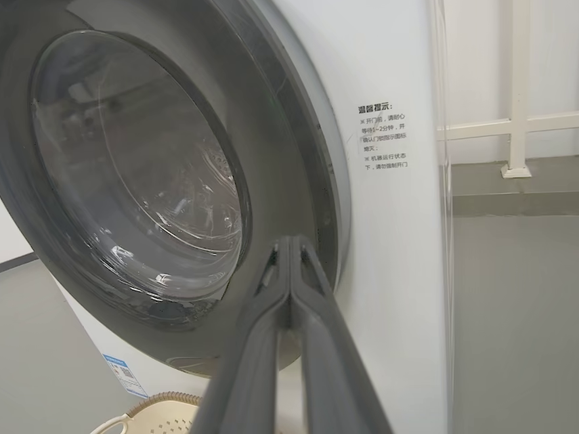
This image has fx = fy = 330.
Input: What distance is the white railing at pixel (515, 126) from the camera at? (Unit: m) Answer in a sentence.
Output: Relative to the camera, the white railing at pixel (515, 126) sits at a depth of 0.850 metres.
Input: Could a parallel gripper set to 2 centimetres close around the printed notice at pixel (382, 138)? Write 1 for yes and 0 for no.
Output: 0
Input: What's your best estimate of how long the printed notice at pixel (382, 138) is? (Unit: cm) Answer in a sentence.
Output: The span of the printed notice at pixel (382, 138) along its longest direction is 4.5 centimetres.
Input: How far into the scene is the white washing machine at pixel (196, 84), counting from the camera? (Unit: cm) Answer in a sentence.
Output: The white washing machine at pixel (196, 84) sits 21.2 centimetres from the camera.
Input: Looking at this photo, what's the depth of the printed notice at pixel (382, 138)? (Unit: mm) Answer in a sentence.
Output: The printed notice at pixel (382, 138) sits 212 millimetres from the camera.
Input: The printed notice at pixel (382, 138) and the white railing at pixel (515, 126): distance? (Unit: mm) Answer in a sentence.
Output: Measured in 3D, the distance from the printed notice at pixel (382, 138) to the white railing at pixel (515, 126) is 851 millimetres.
